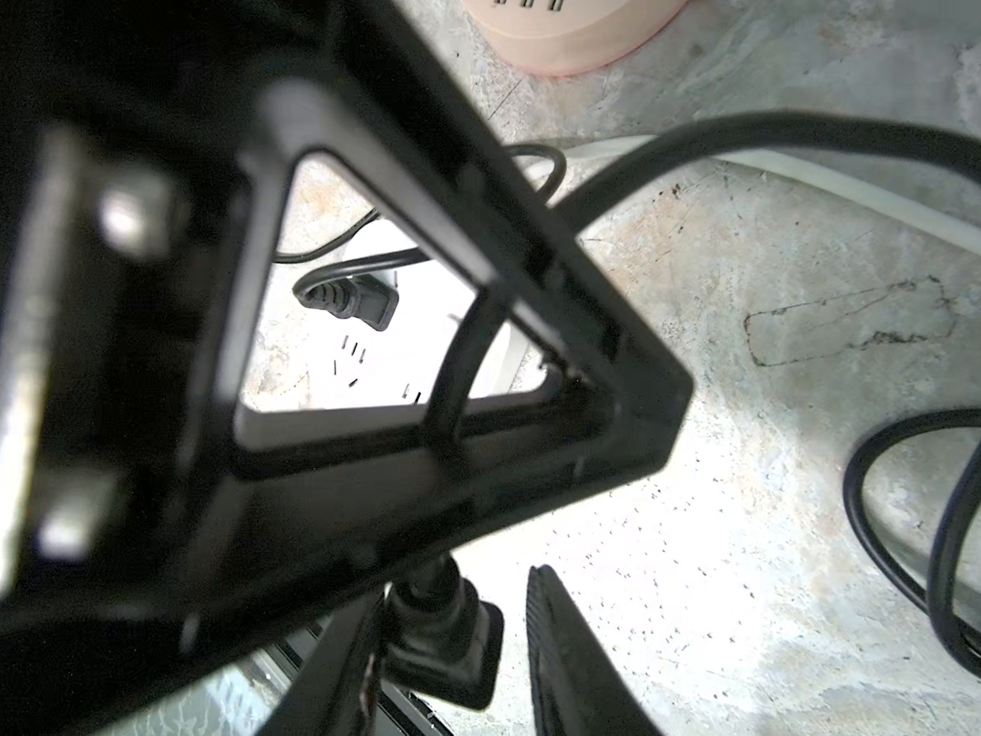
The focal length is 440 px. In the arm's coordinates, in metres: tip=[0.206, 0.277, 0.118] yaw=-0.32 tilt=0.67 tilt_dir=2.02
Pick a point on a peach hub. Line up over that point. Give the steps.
Peach hub: pixel (571, 17)
Where the gripper would land: (574, 465)
Offset right in the image ~ 0.006 m
Offset up in the image ~ 0.163 m
Image right, in the arm's axes = (cos(yaw), sin(yaw)) = (cos(-0.32), sin(-0.32)) = (0.949, -0.315)
Image up, in the arm's axes = (-sin(yaw), cos(yaw)) = (0.315, 0.949)
Move = offset right * image right + offset up * image up = 0.006 * (0.949, -0.315) + 0.163 * (0.315, 0.949) = (0.057, 0.153) m
New position = tip + move = (0.206, 0.277) + (0.057, 0.153) = (0.263, 0.430) m
Distance to move = sqrt(0.057**2 + 0.153**2) = 0.163 m
Lined up to begin with (within 0.02 m)? 0.163 >= 0.02, so no
